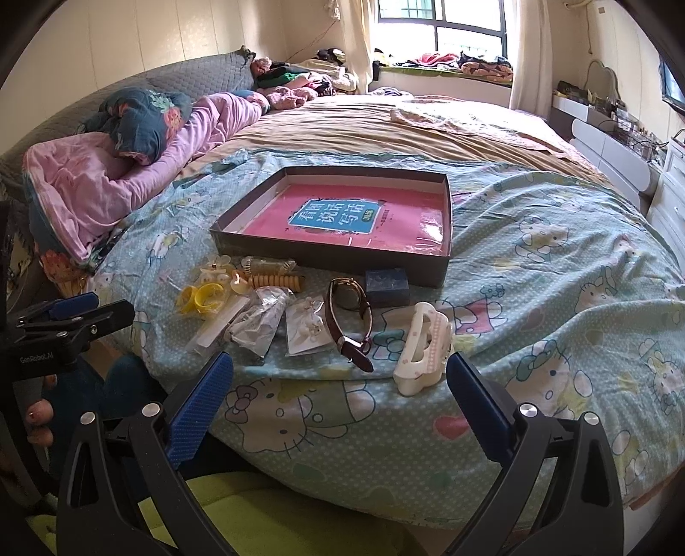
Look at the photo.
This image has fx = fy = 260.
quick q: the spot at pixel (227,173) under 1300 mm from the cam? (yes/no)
yes
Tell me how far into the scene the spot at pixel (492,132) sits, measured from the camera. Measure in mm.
Approximately 703 mm.
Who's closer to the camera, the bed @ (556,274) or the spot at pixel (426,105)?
The bed @ (556,274) sits closer.
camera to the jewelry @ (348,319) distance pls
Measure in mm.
Estimated at 249 mm.
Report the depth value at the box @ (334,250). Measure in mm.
Its depth is about 273 mm.
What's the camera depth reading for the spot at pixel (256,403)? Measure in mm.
The spot at pixel (256,403) sits about 207 mm away.
